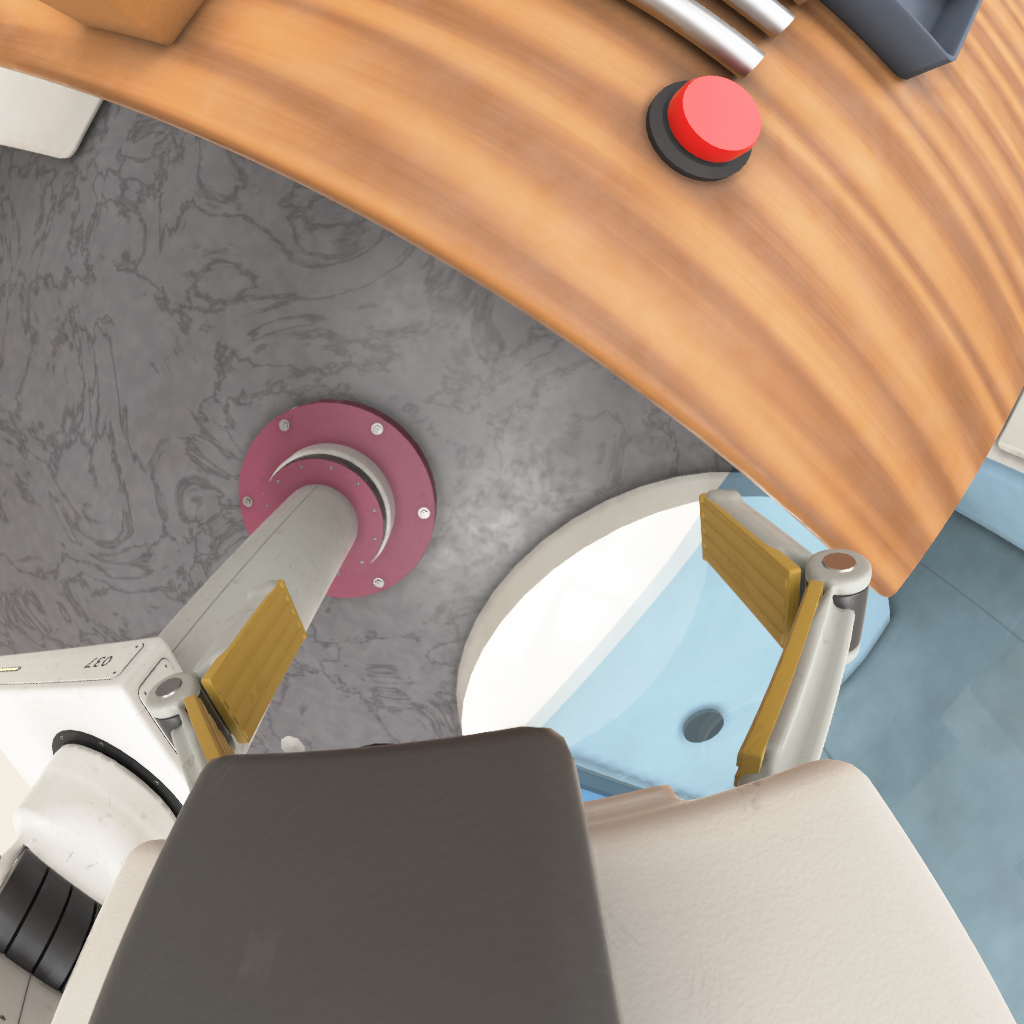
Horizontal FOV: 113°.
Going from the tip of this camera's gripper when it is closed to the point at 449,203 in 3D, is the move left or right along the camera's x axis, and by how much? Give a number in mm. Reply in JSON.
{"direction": "left", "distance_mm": 29}

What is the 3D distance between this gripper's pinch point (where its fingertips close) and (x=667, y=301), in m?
0.208

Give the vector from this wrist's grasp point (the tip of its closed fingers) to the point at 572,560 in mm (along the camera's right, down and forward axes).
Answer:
(137, 85, 941)

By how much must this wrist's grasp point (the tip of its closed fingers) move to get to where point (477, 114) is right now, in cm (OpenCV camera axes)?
(-1.3, -24.8, 6.6)

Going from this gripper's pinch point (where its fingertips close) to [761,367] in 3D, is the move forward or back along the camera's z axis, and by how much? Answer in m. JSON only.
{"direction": "forward", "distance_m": 0.127}

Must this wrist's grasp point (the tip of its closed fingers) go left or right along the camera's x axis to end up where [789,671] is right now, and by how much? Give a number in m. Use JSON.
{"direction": "right", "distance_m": 0.057}

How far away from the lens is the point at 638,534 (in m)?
1.093

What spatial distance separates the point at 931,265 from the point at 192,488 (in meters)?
1.434

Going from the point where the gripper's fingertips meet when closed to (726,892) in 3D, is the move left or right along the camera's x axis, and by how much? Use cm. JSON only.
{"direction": "right", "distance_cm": 2.6}

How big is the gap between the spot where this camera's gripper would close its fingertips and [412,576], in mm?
1120

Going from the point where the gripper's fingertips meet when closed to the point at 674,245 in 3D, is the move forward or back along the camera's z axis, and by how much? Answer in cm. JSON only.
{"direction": "forward", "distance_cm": 9.9}

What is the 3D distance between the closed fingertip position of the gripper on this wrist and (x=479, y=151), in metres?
0.237

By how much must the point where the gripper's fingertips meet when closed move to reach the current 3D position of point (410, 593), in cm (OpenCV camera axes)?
(-24.8, 18.5, 110.3)

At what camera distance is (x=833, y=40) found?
8.16 inches

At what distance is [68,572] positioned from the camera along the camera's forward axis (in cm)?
121.7

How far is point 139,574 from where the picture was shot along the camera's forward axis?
1.227 m

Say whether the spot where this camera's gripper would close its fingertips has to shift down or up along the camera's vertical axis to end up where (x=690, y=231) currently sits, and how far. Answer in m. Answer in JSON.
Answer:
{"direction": "up", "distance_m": 0.187}

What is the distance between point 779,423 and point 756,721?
0.291m

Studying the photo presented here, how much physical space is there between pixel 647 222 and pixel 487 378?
847 mm

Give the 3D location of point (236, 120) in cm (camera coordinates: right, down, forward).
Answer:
(-17.1, -24.3, 22.5)
